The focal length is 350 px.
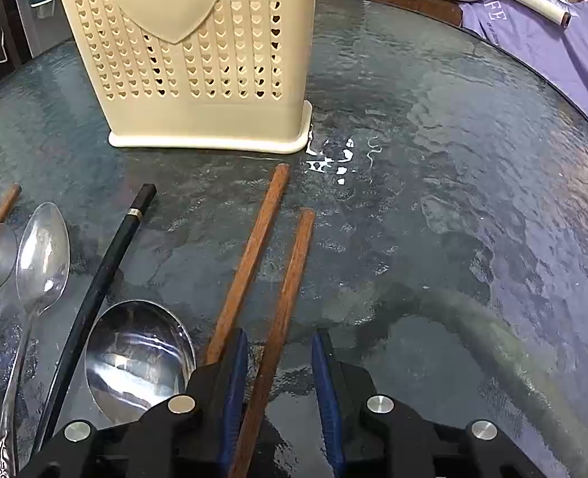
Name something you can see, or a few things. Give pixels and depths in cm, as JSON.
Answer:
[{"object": "cream utensil holder", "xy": [188, 37], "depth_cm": 14.8}]

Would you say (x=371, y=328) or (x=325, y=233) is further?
(x=325, y=233)

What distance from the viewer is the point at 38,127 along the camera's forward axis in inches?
9.29

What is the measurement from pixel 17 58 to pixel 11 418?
889mm

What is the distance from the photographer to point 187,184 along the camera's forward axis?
0.188m

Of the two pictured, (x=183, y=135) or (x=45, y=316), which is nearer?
(x=45, y=316)

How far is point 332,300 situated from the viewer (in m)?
0.147

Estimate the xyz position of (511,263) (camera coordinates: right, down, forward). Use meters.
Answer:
(0.118, 0.012, 0.162)

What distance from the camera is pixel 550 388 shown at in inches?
4.71

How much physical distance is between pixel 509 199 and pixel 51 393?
0.882 feet

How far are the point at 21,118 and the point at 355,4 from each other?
0.498 m

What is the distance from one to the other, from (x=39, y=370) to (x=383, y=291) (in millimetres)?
160

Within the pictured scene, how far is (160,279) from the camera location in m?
0.149

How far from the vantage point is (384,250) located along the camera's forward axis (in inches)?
6.45

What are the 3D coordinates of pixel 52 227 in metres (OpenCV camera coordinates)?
(-0.116, -0.006, 0.139)

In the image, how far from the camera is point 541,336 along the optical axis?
0.136 meters

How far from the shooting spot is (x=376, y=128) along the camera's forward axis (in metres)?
0.227

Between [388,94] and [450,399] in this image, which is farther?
[388,94]
